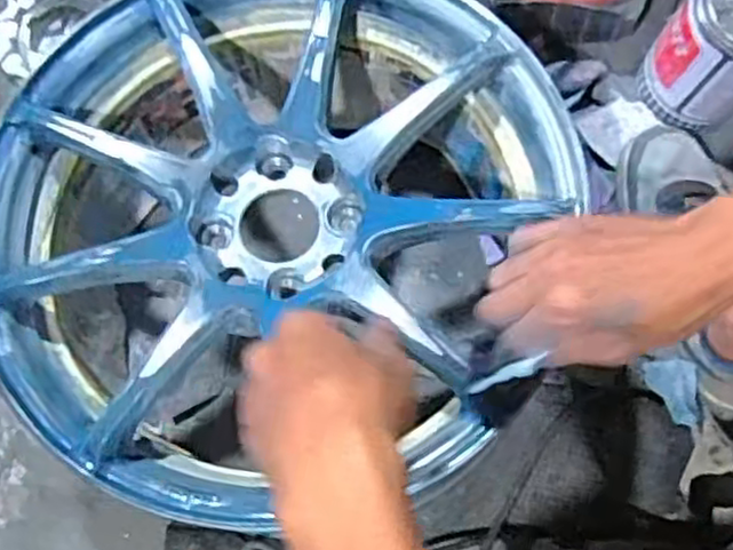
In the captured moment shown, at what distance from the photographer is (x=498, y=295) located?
1.575ft

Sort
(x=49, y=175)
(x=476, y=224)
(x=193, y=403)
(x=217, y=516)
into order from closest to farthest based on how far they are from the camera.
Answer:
(x=217, y=516)
(x=476, y=224)
(x=49, y=175)
(x=193, y=403)

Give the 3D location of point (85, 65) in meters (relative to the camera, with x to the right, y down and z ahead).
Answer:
(-0.219, -0.162, 0.637)

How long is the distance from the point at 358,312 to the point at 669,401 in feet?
1.071

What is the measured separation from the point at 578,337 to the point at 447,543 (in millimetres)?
287

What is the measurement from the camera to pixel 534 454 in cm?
69.5

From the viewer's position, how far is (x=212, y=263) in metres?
0.589

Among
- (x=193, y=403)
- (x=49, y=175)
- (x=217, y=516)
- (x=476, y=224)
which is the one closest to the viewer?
(x=217, y=516)

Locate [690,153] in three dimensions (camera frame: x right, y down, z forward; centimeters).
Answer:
(29.0, -10.8, 73.3)

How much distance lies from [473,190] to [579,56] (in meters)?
0.187

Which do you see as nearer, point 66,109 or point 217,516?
point 217,516

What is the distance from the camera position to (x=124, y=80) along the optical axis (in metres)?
0.653

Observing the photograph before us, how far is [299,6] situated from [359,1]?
2.02 inches

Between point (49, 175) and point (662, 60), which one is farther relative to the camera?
point (662, 60)

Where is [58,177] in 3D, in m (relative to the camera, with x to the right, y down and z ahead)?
(-0.240, -0.075, 0.635)

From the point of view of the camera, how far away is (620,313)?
433 mm

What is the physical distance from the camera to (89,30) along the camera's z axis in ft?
2.077

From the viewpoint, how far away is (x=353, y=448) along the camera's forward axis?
0.295m

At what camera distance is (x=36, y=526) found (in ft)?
2.312

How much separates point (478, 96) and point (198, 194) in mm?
226

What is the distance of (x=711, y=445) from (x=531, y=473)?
15.7 centimetres

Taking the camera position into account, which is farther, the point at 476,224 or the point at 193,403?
the point at 193,403

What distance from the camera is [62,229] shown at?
0.716 m
